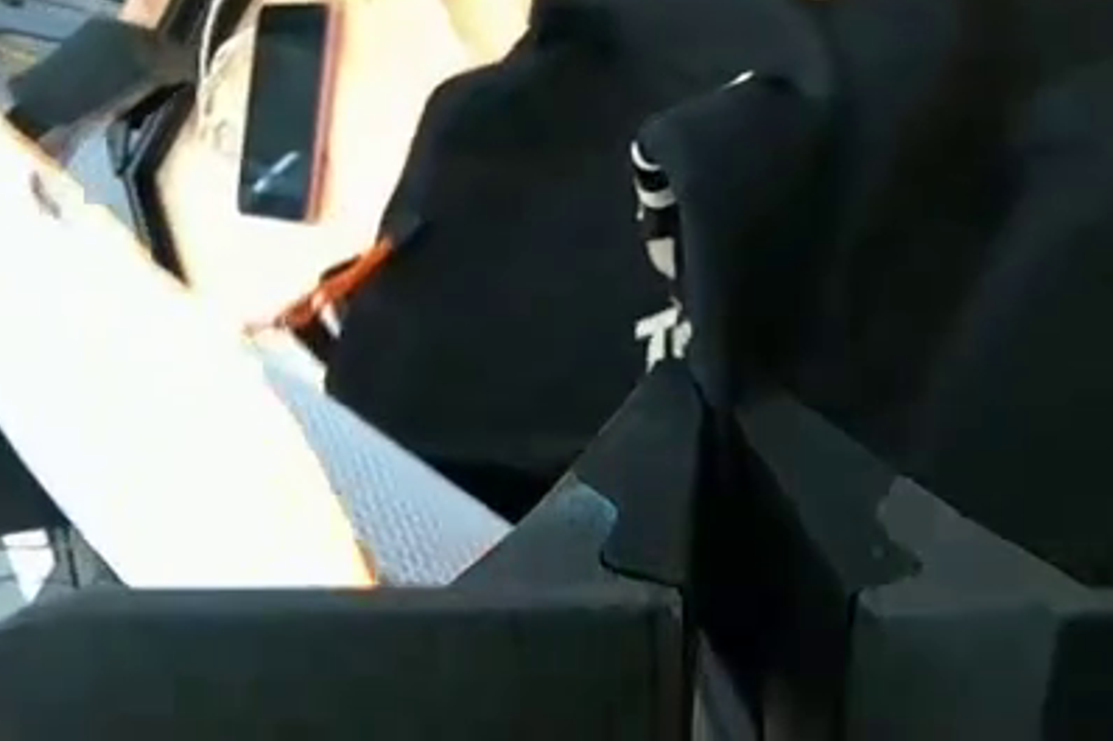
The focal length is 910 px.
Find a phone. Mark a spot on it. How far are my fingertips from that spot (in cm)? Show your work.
Where the fingertips would meet: pixel (711, 404), depth ≈ 11.0 cm
Phone: pixel (295, 26), depth ≈ 61.3 cm
Forward = object depth - fingertip depth = 61.3 - 11.0 = 50.3 cm
Right of the fingertips ≈ -23.6 cm
Down from the fingertips ≈ -16.8 cm
Distance = √(forward² + right² + down²) = √(50.3² + (-23.6)² + (-16.8)²) = 58.0 cm
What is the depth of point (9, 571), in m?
3.045
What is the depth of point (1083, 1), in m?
0.286
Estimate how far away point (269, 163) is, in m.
0.622
